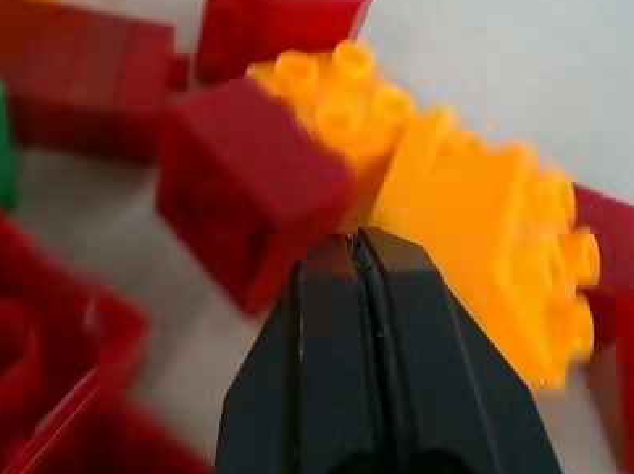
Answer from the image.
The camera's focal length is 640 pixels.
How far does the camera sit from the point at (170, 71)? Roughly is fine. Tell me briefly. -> Around 14 cm.
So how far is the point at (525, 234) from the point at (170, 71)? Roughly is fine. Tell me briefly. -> Roughly 9 cm.
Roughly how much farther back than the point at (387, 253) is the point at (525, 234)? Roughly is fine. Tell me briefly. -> Looks like 4 cm.
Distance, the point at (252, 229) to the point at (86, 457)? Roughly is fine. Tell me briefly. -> Somewhere around 4 cm.
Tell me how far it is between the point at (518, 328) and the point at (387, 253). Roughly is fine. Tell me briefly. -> About 4 cm, straight-line.
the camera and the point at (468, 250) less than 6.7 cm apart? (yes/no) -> No.
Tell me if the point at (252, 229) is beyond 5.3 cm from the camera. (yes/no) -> Yes.
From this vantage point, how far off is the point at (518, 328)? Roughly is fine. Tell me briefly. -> Maybe 11 cm.
